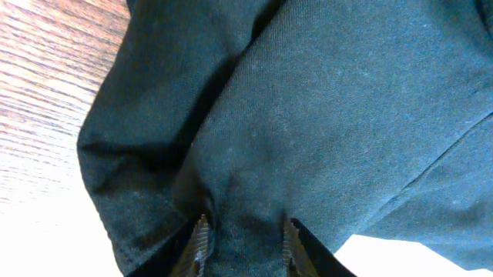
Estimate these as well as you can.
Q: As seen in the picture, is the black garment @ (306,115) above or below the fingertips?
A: above
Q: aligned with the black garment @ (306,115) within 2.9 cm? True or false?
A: false
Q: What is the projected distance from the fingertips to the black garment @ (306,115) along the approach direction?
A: about 0.7 in
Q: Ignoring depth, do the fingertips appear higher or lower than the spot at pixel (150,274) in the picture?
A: higher
